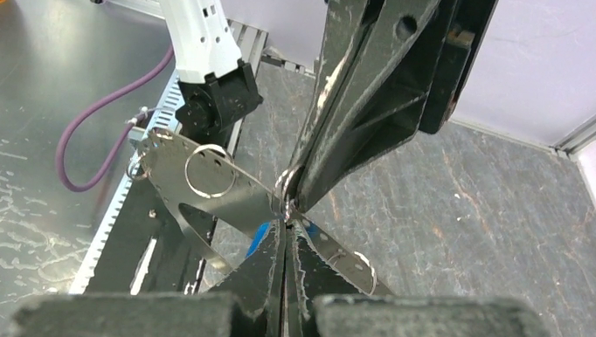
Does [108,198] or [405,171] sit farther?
[405,171]

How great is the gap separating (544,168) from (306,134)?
0.789 metres

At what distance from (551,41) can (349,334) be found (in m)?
0.841

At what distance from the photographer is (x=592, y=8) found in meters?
0.643

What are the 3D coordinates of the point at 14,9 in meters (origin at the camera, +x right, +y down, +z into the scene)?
(-0.445, -0.250, 0.589)

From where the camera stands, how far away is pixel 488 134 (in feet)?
2.551

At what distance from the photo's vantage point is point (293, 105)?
25.91 inches

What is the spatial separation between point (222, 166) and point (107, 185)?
37.0 centimetres

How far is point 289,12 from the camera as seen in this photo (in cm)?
71.8

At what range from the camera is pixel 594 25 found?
666mm

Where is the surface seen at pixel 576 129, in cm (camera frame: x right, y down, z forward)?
(61.4, -8.5, 84.5)

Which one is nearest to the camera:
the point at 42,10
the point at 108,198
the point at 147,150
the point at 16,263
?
the point at 147,150

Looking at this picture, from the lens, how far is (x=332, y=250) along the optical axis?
0.162 metres

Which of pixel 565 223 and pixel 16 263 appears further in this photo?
pixel 565 223

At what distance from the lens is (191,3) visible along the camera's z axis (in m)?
0.378

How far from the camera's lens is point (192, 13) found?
381 mm

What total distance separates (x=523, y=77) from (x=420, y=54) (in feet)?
2.375

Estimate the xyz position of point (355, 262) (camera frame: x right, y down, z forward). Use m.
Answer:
(0.025, 0.041, 0.162)

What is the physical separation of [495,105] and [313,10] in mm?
442

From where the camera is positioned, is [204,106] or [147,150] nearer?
[147,150]

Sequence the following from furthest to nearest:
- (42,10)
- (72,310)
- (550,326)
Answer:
(42,10) > (550,326) > (72,310)

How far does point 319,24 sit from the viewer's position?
731 mm

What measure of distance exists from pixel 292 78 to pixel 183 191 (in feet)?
1.818
